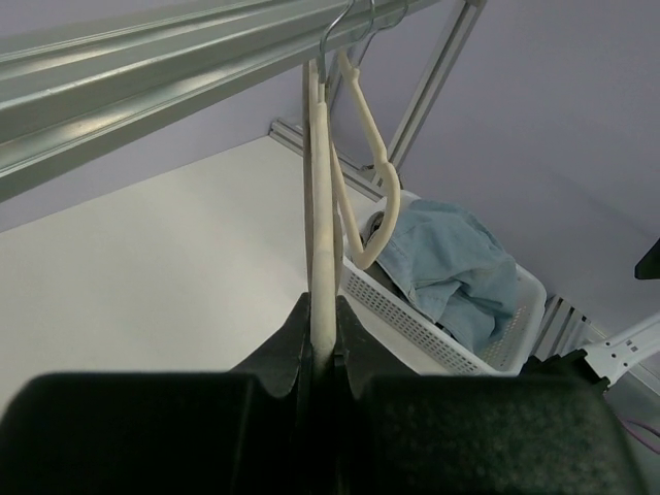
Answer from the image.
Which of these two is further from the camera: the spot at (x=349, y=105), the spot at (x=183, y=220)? spot at (x=349, y=105)
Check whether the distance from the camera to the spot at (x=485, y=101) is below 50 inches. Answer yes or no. yes
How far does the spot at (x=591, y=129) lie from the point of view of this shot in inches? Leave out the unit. 26.9
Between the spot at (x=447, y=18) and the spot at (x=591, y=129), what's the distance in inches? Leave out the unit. 12.5
